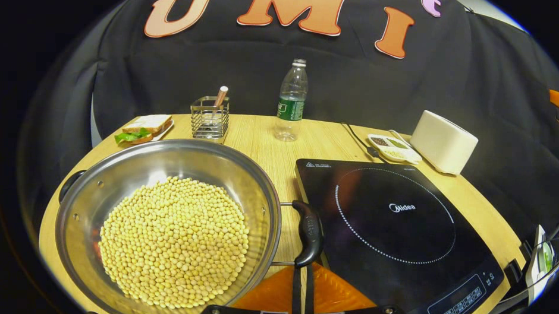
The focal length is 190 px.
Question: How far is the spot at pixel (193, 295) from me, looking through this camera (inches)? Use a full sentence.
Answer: The spot at pixel (193, 295) has a depth from the camera of 4.9 in.

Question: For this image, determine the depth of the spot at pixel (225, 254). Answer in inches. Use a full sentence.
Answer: Seen from the camera, the spot at pixel (225, 254) lies at a depth of 7.0 in.

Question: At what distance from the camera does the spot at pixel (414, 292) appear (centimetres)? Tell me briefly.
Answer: The spot at pixel (414, 292) sits 9.9 cm from the camera.

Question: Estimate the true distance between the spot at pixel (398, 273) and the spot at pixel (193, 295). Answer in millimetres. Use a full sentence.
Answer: Taking depth into account, the spot at pixel (398, 273) and the spot at pixel (193, 295) are 208 mm apart.

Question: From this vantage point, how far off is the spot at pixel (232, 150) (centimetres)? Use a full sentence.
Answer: Measured from the camera, the spot at pixel (232, 150) is 27.1 cm away.

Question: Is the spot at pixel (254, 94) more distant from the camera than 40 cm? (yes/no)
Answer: yes

